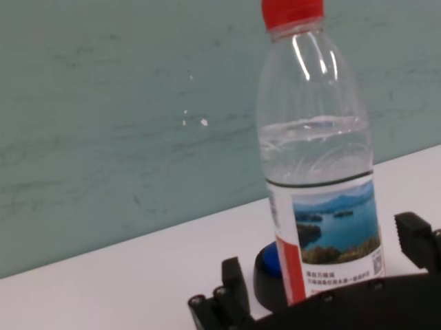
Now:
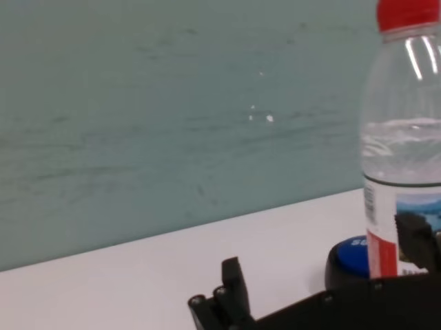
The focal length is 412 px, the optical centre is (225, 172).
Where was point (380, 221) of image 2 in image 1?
[281, 224]
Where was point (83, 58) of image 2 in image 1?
out of view
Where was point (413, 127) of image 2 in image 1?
[304, 127]
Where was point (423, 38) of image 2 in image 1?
[308, 34]
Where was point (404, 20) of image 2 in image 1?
[287, 17]
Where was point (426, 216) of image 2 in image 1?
[323, 215]
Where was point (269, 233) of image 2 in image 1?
[207, 240]
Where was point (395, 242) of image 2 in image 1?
[297, 244]
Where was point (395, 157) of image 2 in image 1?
[288, 158]
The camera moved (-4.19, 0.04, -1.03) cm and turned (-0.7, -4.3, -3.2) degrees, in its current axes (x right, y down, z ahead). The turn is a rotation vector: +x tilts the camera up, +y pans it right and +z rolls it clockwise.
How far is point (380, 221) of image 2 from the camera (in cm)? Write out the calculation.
Match in image 1: (281, 224)
Lens distortion: small
Corrected for the turn = (281, 224) rotated by (0.7, 4.3, 3.2) degrees = (310, 223)
Shift in x = 310 - 380 = -70 px
Pixels from centre = 310 - 225 = 85 px
Depth = (focal length * move right - pixels from centre * move ahead) / shift = (412 * (-4.19) - 85 * (-1.03)) / (-70) = (-1726.28 - (-87.55)) / (-70) = -1638.73 / (-70) = 23.4 cm
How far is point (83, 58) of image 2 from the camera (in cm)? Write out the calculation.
Match in image 1: out of view, so can't triangulate
Depth ≈ 46.0 cm
